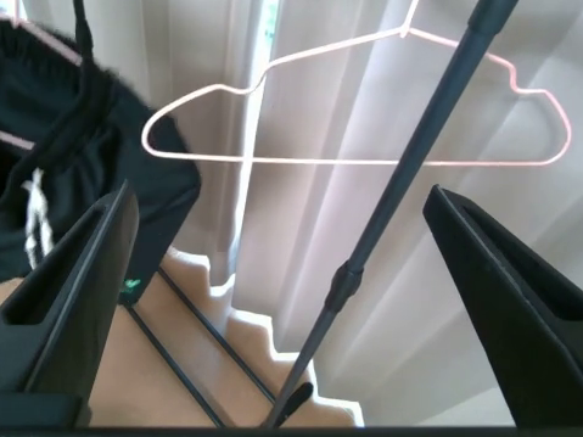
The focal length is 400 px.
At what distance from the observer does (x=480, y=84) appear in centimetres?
50.9

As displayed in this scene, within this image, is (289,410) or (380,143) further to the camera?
(289,410)

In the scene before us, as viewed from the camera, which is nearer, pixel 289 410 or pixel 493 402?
pixel 493 402

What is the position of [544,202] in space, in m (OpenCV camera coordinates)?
(0.336, -0.021, 0.550)

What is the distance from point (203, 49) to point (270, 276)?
64.4 cm

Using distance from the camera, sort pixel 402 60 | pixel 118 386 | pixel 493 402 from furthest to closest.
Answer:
pixel 118 386 → pixel 493 402 → pixel 402 60

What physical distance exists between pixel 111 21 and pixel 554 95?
1.151 m

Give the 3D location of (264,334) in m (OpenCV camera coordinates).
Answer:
(-0.095, 0.398, 1.331)

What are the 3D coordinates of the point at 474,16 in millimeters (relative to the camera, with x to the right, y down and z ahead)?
(126, -140, 281)

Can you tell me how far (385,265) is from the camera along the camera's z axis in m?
0.770

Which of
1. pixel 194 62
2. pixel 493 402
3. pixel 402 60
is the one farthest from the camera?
pixel 194 62

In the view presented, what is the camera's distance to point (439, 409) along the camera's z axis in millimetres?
816

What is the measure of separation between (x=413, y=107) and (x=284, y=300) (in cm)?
70.2

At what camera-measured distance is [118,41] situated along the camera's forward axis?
1.135m

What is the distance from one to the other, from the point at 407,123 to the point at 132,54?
880 millimetres

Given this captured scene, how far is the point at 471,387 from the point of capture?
0.727m

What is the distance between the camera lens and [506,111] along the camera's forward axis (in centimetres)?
49.9

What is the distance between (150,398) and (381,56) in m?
1.086

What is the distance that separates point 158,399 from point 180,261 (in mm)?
508

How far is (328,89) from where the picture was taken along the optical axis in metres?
0.690

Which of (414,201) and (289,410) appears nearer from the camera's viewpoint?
(414,201)

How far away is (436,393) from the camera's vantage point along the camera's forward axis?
2.723 feet

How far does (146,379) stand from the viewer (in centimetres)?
114.4
